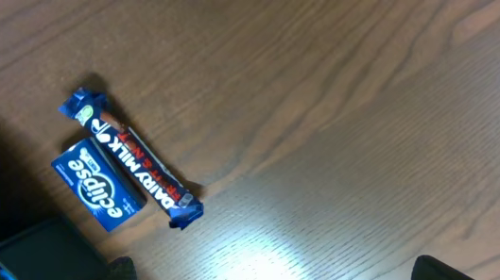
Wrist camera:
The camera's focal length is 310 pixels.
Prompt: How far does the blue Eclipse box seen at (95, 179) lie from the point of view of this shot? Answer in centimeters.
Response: 26.2 centimeters

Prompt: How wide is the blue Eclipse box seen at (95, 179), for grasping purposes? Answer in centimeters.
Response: 4.1 centimeters

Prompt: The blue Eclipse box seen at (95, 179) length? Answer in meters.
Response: 0.077 meters

